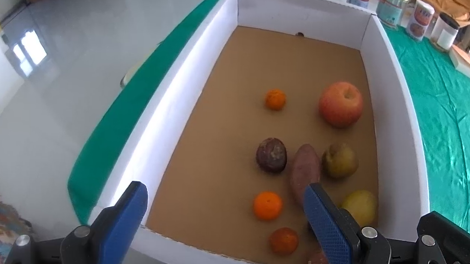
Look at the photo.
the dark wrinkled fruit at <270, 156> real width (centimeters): 3.8
